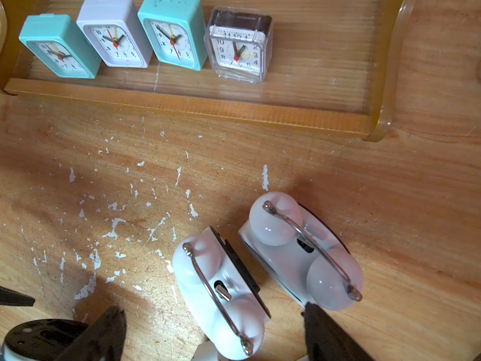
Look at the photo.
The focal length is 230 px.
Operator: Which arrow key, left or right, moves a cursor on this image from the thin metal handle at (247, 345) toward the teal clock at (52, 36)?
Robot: Left.
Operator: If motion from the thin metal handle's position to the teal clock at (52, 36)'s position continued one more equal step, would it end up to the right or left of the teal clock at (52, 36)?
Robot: Left.
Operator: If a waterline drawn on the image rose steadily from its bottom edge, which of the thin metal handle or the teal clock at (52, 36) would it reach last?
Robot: The teal clock.
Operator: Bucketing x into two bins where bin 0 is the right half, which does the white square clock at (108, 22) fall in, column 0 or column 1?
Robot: Column 1.
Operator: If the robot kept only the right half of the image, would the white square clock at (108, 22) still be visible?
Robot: No.
